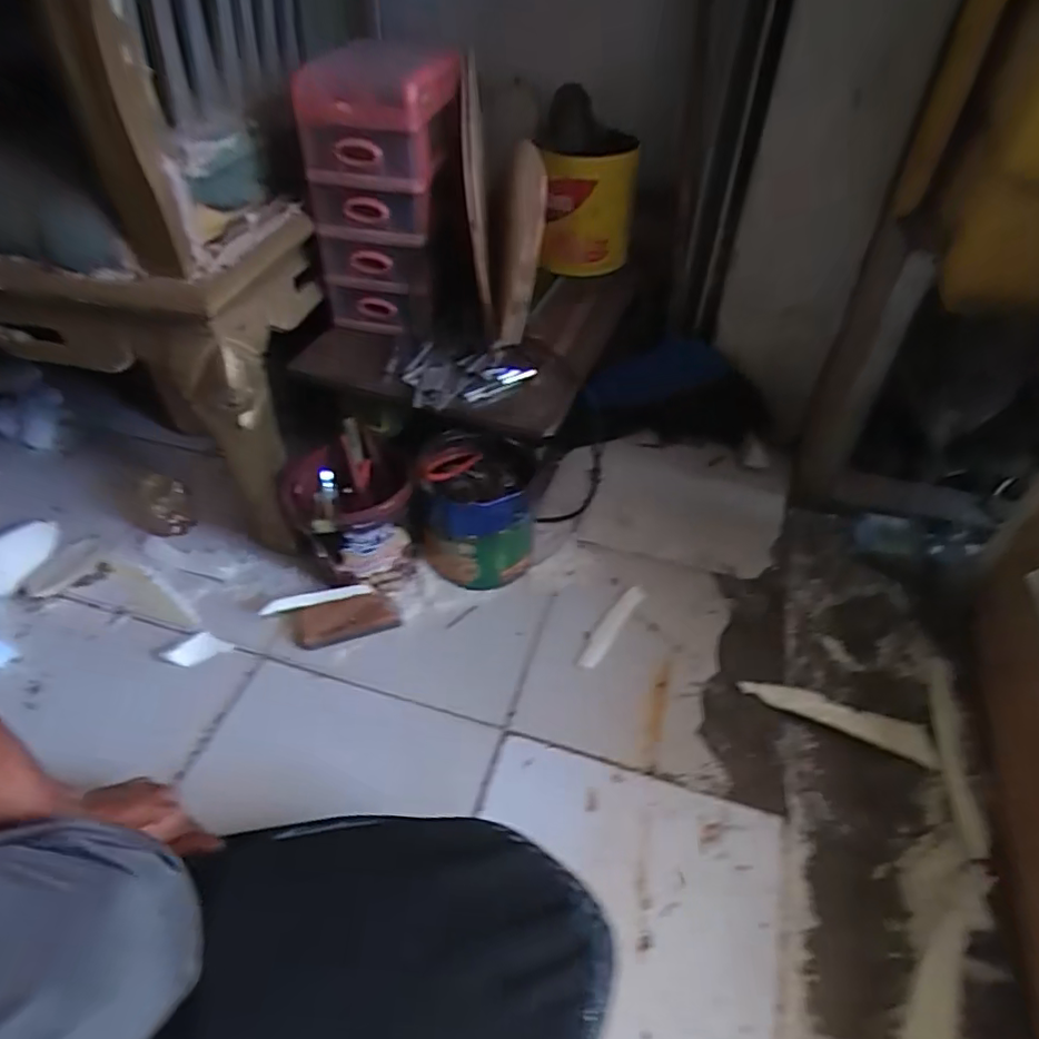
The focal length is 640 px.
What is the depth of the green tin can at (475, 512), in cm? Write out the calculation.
Opposite edges: (473, 434), (473, 590)
Actual size ≈ 20.0 cm
Apparent size = 590 − 434 = 156 px
Distance from the camera = focal length × actual size / apparent size = 640 × 20.0 / 156 = 82.1 cm
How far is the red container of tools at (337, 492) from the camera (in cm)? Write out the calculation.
Opposite edges: (348, 417), (347, 584)
Actual size ≈ 20.8 cm
Apparent size = √((348 − 347)² + (584 − 417)²) = 167 px
Distance from the camera = focal length × actual size / apparent size = 640 × 20.8 / 167 = 79.7 cm
